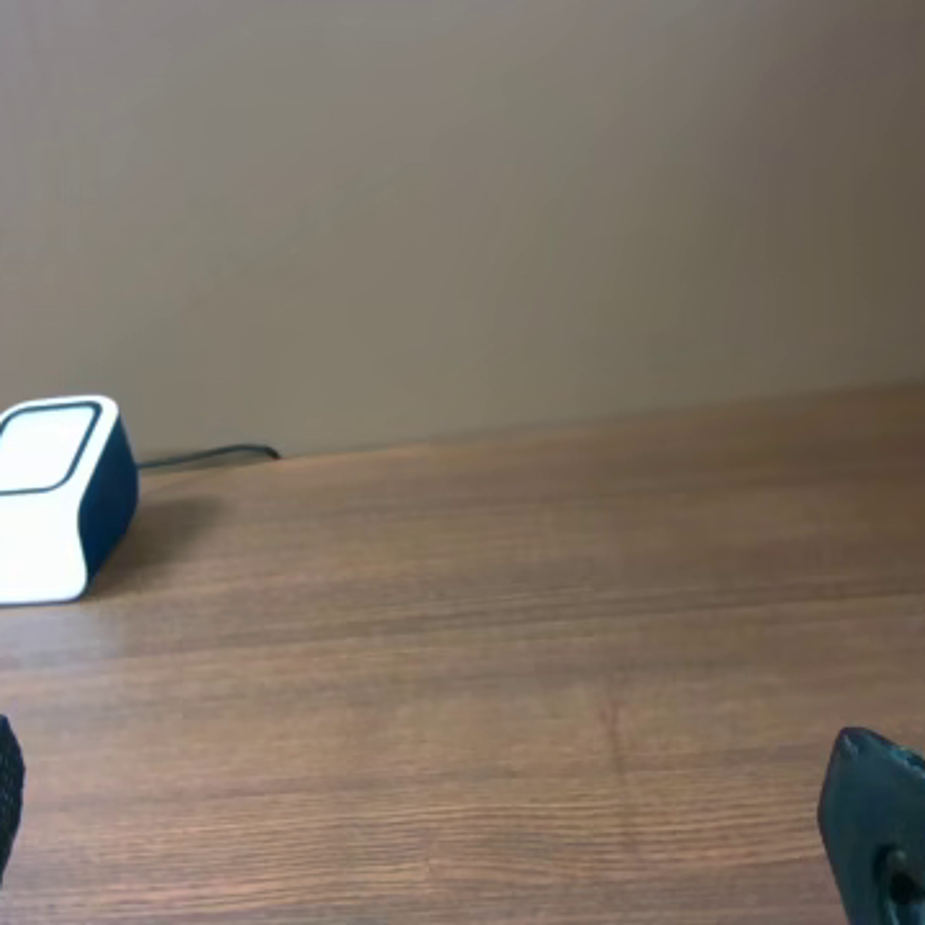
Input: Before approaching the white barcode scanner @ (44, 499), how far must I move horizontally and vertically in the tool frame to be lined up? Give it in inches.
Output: Left: 9 in, down: 6 in.
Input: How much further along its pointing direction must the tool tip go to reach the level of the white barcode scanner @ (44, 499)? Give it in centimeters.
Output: About 35 cm.
